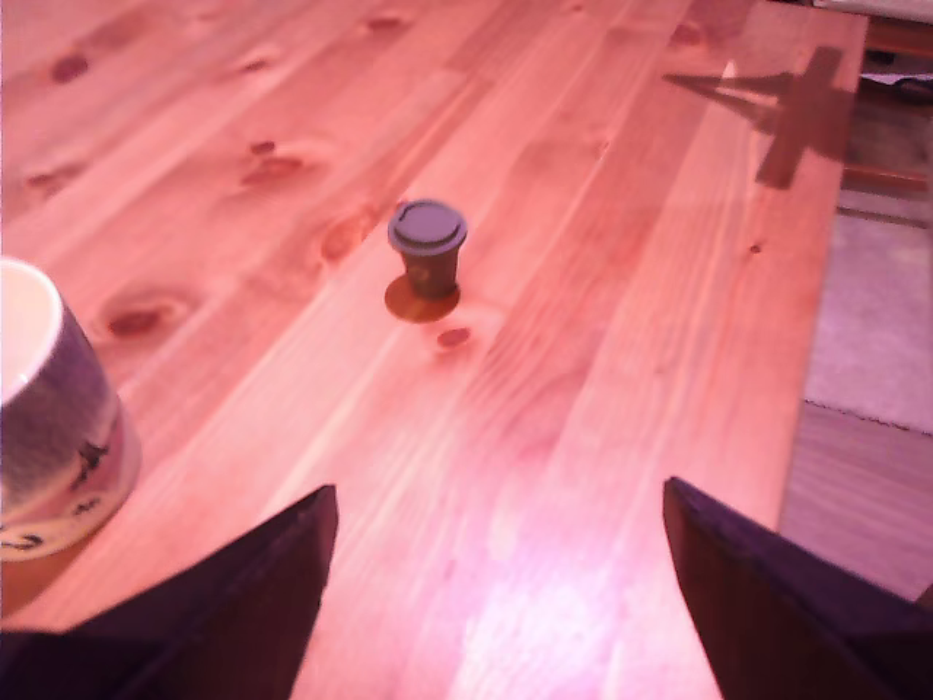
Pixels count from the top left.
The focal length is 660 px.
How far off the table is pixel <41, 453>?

2.1 inches

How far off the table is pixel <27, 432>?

2.6 inches

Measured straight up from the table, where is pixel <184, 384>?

0.0 inches

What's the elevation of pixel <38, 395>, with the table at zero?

2.9 inches

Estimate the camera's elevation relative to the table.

9.1 inches

